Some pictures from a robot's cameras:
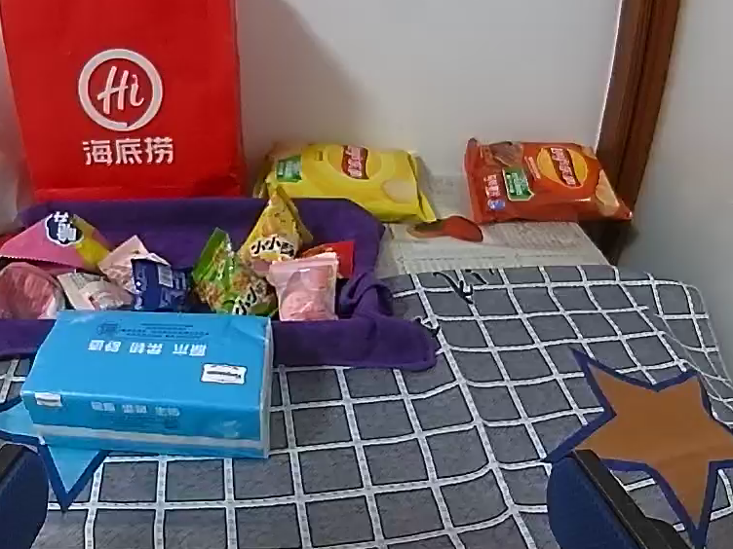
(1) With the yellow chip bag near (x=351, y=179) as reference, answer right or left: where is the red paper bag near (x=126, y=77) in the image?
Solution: left
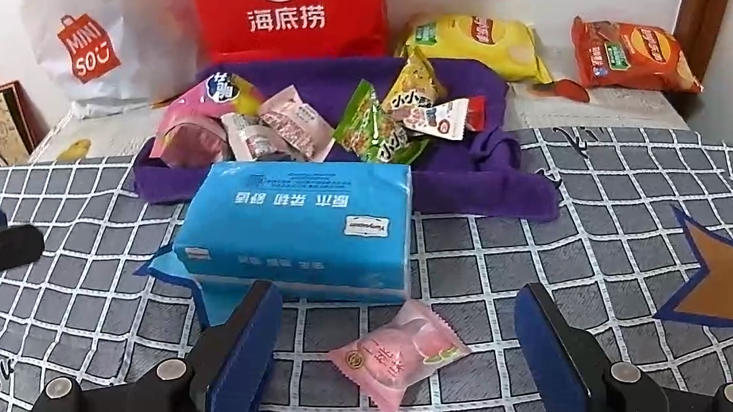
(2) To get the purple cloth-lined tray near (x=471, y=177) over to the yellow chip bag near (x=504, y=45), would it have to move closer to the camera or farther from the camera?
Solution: farther
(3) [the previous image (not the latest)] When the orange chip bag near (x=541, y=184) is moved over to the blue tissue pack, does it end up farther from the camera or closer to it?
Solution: closer
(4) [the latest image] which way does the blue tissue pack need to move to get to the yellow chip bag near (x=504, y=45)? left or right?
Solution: right
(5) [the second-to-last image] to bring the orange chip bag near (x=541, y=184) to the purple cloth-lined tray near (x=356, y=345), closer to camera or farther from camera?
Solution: closer
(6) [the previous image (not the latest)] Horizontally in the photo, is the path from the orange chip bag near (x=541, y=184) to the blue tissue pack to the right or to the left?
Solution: left
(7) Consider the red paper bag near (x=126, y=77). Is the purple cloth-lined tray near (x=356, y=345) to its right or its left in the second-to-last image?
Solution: right
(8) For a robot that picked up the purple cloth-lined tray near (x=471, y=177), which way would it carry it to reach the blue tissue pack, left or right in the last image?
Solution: left
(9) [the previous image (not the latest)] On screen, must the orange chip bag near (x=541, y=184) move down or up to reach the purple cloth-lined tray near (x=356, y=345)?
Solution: down
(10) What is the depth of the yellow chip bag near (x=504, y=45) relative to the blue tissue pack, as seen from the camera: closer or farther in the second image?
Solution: farther
